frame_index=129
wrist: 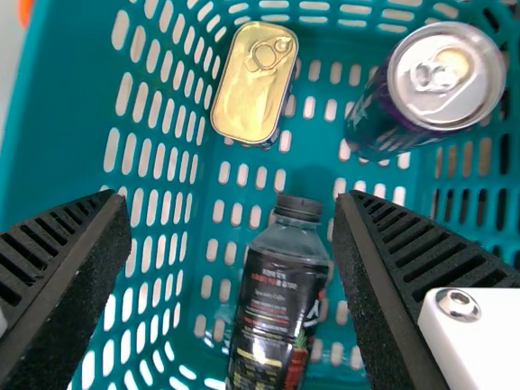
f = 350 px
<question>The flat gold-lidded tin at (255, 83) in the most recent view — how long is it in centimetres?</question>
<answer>10.2 cm</answer>
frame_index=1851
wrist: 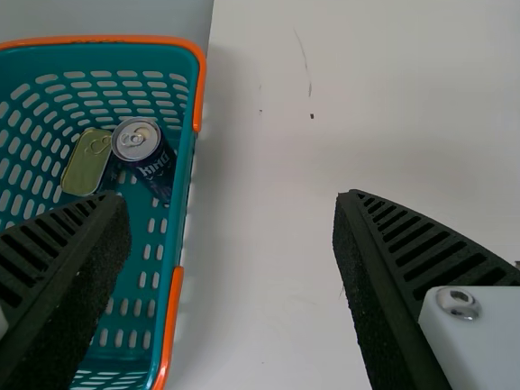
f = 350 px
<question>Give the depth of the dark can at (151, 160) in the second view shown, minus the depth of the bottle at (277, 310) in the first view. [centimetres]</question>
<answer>12.2 cm</answer>
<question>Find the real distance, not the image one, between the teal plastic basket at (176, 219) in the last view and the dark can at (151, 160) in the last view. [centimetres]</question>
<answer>11.1 cm</answer>
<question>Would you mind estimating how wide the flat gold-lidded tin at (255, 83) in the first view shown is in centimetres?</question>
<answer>5.6 cm</answer>
